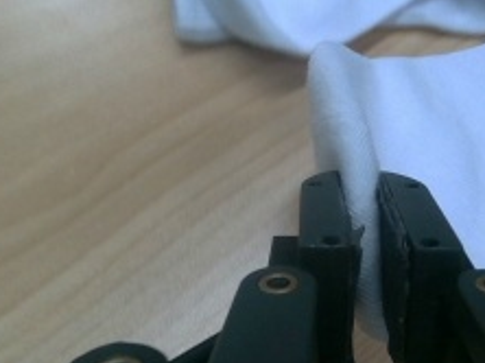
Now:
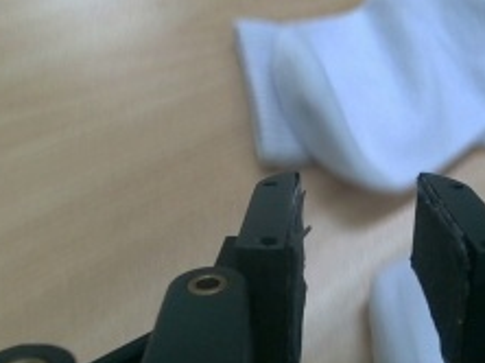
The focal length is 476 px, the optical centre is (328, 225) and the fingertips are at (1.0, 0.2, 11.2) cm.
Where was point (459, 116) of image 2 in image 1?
out of view
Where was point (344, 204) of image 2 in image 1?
[261, 75]
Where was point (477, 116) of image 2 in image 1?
out of view
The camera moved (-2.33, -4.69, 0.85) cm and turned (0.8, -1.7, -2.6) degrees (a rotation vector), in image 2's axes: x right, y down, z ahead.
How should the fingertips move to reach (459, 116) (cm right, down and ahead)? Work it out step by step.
Same point in image 1: out of view, so can't triangulate
Depth by eye ≈ 18.4 cm
Right of the camera = (x - centre x) × depth / focal length = (459 - 328) × 18.4 / 476 = 5.1 cm
Down from the camera = (y - centre y) × depth / focal length = (116 - 225) × 18.4 / 476 = -4.2 cm
From the fingertips = (right, down, depth) - fingertips = (5.1, -4.2, 18.4) - (1.0, 0.2, 11.2) = (4.1, -4.4, 7.2) cm
Is that point where the fingertips would close? no
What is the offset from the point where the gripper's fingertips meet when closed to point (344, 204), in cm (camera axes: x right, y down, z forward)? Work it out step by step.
Same point in image 1: (261, 75)
Lens distortion: small
With the camera's turn undone = (261, 75) rotated by (-0.8, 1.7, 2.6) degrees = (282, 80)
Shift in y = 80 - 204 = -124 px
Pixels from centre = 80 - 225 = -145 px
Depth = (focal length × move down - pixels from centre × move ahead) / shift = (476 × (-4.69) - (-145) × 0.85) / (-124) = (-2232.44 - (-123.25)) / (-124) = -2109.19 / (-124) = 17.0 cm
Right of the camera = (x - centre x) × depth / focal length = (344 - 328) × 17.0 / 476 = 0.6 cm
Down from the camera = (y - centre y) × depth / focal length = (204 - 225) × 17.0 / 476 = -0.8 cm
From the fingertips = (right, down, depth) - fingertips = (0.6, -0.8, 17.0) - (1.0, 0.2, 11.2) = (-0.4, -1.0, 5.8) cm
Is that point where the fingertips would close? no
